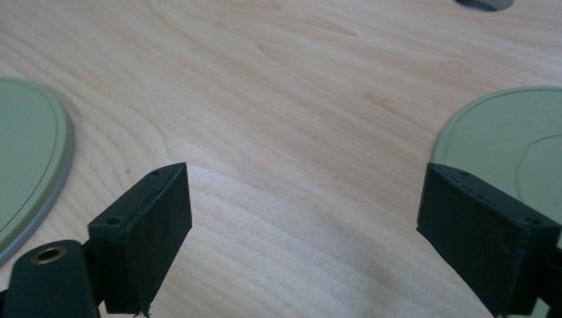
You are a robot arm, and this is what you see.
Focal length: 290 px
Find the distance between the spot at (206, 33) and the camera. roughly 232 mm
Find the distance between the spot at (435, 255) and the camera. roughly 132 mm
Find the distance between the spot at (119, 280) and the camera. roughly 64 mm
Find the distance between the spot at (187, 247) and the camera. roughly 141 mm
